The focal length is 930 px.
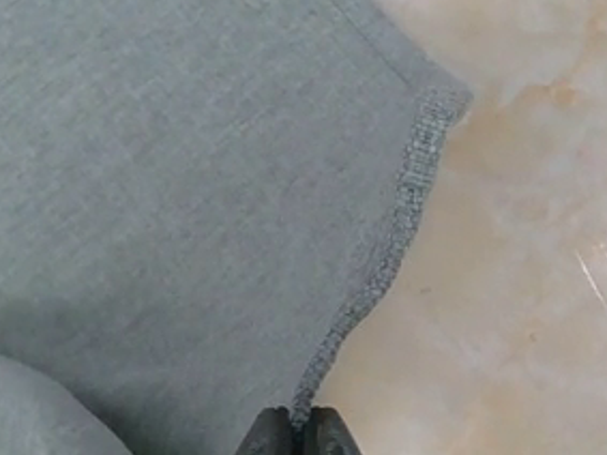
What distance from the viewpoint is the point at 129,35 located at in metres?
0.335

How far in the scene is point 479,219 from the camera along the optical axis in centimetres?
30.0

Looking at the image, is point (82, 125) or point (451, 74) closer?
point (451, 74)

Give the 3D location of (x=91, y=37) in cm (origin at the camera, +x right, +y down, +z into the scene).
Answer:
(-7.5, -6.7, 33.8)

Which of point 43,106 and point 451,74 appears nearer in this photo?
point 451,74

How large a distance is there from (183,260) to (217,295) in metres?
0.017

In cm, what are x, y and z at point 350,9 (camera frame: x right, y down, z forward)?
(1.6, -7.3, 31.8)

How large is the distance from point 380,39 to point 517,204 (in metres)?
0.072

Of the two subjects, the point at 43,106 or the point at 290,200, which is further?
the point at 43,106

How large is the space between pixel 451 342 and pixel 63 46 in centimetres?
17.3

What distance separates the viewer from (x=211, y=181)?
1.054 ft

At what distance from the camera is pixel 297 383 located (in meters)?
0.306

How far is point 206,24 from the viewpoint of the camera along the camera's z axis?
1.078ft

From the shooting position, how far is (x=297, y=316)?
310mm

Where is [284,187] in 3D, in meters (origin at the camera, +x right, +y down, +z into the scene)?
(-0.006, -0.013, 0.315)

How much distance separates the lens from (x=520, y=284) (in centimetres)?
29.5

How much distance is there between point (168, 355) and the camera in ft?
1.041

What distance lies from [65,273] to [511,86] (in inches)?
6.51

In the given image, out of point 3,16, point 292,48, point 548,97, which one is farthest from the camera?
point 3,16

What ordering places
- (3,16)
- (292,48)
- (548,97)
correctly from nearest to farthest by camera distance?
(548,97)
(292,48)
(3,16)

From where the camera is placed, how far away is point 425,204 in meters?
0.304

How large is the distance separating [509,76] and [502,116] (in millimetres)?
13

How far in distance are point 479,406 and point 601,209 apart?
0.074 m
